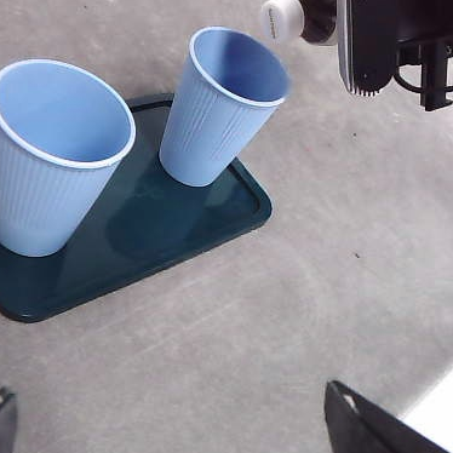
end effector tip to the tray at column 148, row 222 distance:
12.8 in
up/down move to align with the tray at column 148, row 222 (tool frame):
down 1.9 in
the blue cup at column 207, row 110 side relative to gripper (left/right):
right
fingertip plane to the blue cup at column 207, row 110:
12.5 in
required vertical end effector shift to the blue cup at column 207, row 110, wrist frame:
up 1.5 in
